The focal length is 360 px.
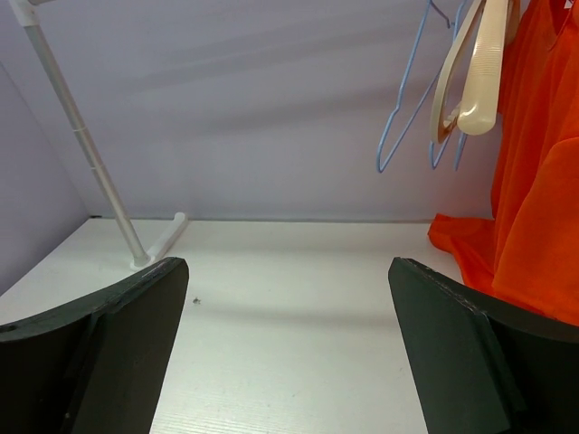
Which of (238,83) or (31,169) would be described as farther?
(31,169)

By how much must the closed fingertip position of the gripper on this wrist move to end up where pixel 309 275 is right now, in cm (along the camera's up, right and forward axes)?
(-9.3, 4.5, 52.9)

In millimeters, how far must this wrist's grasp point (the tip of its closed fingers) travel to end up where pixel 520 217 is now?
244

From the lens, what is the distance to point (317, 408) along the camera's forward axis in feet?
1.534

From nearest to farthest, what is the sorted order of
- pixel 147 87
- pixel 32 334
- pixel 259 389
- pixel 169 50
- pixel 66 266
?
pixel 32 334
pixel 259 389
pixel 169 50
pixel 147 87
pixel 66 266

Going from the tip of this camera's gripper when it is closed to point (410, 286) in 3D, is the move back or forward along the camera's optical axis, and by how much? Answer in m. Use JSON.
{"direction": "back", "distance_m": 0.024}

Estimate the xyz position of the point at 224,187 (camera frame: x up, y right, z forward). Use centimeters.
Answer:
(6.8, -15.0, 87.3)

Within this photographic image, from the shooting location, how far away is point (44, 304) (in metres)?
0.738

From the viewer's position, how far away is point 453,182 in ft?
2.375

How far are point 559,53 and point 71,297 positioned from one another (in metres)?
0.872

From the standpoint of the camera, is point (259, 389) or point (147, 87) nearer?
point (259, 389)

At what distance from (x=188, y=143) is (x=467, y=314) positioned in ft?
2.653

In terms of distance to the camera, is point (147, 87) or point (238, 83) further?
point (147, 87)

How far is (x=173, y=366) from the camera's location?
22.01 inches

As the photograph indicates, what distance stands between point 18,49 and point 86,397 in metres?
0.985

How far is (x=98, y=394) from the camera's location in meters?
0.083

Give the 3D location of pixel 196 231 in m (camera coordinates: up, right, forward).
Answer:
(-0.038, -0.218, 0.871)

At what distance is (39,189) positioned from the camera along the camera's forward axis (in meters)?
0.904

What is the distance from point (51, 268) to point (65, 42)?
1.671ft

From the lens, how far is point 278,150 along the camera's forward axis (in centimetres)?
77.8

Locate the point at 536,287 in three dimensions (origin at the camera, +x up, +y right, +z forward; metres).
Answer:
(-0.060, 0.208, 0.293)

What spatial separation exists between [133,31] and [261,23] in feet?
0.872

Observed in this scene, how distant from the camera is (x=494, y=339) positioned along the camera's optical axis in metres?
0.074

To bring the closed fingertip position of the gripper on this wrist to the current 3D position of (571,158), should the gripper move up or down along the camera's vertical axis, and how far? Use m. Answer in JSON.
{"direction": "up", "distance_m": 0.061}

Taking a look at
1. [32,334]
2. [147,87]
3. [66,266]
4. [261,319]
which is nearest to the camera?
[32,334]

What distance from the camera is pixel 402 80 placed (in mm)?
635

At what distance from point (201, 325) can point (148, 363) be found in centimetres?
54.0
